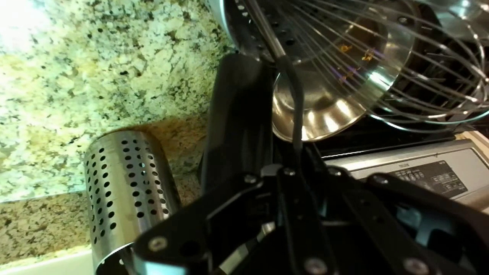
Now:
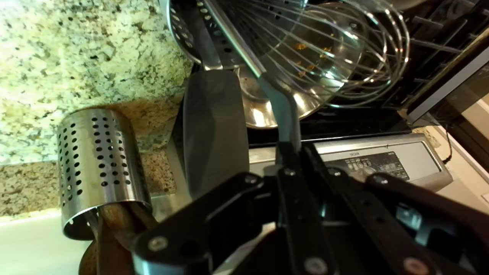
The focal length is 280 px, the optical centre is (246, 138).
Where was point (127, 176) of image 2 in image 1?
[164, 204]
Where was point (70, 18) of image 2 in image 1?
[100, 29]
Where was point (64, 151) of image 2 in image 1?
[93, 180]
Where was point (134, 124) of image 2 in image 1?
[164, 146]
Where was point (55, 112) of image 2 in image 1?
[82, 137]
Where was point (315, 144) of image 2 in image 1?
[361, 155]
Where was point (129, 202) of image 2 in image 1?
hidden
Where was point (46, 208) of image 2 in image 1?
[73, 246]
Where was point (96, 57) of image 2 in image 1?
[126, 73]
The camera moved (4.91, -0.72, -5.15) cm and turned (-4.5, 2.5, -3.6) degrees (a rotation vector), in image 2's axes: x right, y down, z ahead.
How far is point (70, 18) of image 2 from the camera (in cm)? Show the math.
Match in image 1: (100, 29)
Lens distortion: small
Without the rotation = (100, 29) rotated by (4.5, -2.5, 3.6) degrees = (87, -10)
Parallax in y = -10 − 18 = -28 px
Pixels from centre = -10 − 138 = -148 px
Depth = (focal length × move down − pixels from centre × move ahead) / parallax = (280 × (-0.72) − (-148) × (-5.15)) / (-28) = (-201.6 − 762.2) / (-28) = -963.8 / (-28) = 34.4 cm
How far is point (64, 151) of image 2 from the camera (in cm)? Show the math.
Match in image 1: (93, 180)
Lens distortion: small
Without the rotation = (93, 180) rotated by (4.5, -2.5, 3.6) degrees = (76, 148)
Parallax in x = 76 − 64 = 12 px
Pixels from centre = 76 − 246 = -170 px
Depth = (focal length × move right − pixels from centre × move ahead) / parallax = (280 × 4.91 − (-170) × (-5.15)) / 12 = (1374.8 − 875.5) / 12 = 499.3 / 12 = 41.6 cm
